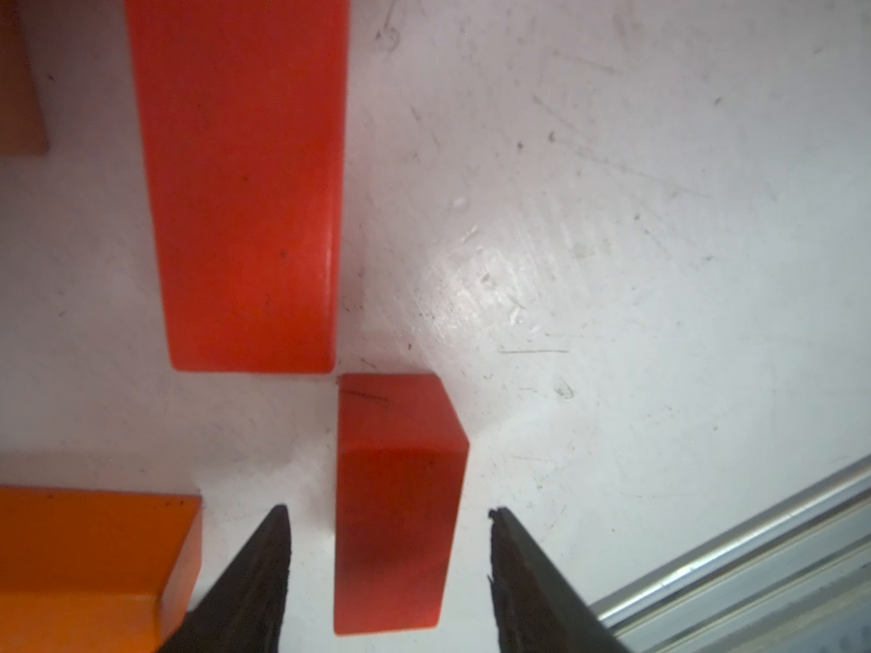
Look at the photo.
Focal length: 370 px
**Question:** In the wrist-mounted camera's picture, how far above or below the tool's aim does the small red block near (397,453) appear?
**Answer:** Up: 2.8 centimetres

**Question:** In the wrist-mounted camera's picture, how far above or below the tool's aim does the long red brick near (246,187) appear?
**Answer:** Up: 8.0 centimetres

**Question:** Is the orange brick near (31,560) left or right of the gripper, and by how much?
**Answer:** Left: 8.5 centimetres

**Question:** Exercise: find the lateral displacement from the fingertips to the small red block.
**Answer:** Right: 0.2 centimetres

**Question:** Which way must you shift to be aligned with the long red brick near (246,187): left or right?
**Answer:** Left

